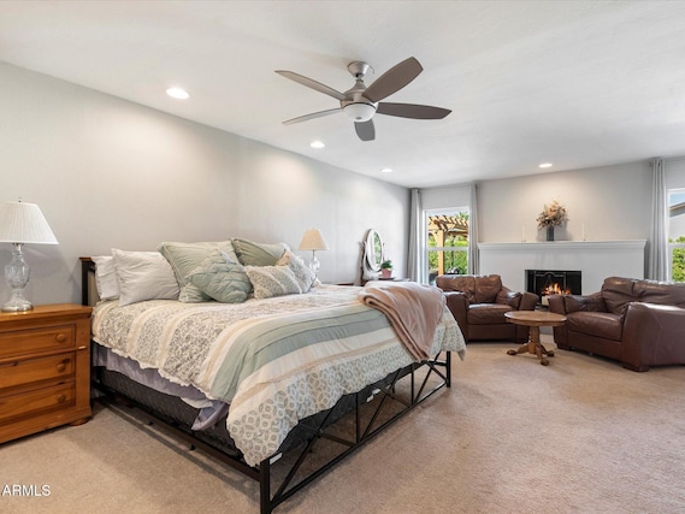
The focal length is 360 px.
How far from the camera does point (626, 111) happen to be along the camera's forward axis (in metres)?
3.43

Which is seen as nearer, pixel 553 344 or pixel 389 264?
pixel 553 344

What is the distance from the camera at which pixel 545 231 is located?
6.05 m

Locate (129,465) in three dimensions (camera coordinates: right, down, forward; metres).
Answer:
(-1.19, 1.17, 2.03)

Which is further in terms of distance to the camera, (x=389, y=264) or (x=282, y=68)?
(x=389, y=264)

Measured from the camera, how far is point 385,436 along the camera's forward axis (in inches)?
91.4

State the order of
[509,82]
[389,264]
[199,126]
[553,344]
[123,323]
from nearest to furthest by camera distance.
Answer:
[123,323] < [509,82] < [199,126] < [553,344] < [389,264]

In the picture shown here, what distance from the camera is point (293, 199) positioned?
16.0 feet

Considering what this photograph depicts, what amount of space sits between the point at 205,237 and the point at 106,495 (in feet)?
8.30

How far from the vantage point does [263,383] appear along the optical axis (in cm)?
151

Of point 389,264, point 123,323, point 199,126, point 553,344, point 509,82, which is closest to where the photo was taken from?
point 123,323

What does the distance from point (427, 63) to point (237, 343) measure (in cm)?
234

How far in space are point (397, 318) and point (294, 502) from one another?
46.6 inches

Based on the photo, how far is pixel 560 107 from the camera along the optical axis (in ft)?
11.0

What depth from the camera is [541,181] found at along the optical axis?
6112mm

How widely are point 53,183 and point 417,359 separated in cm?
310

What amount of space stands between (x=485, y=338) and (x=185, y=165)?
418 centimetres

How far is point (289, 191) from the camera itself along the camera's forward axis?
484cm

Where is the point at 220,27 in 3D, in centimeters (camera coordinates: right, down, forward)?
(-75, -142, 223)

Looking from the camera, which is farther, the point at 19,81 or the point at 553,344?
the point at 553,344

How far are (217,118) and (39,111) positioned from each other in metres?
1.41

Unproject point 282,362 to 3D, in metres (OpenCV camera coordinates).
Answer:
(-0.27, 0.47, 1.60)

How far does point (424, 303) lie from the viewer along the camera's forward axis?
2.70m
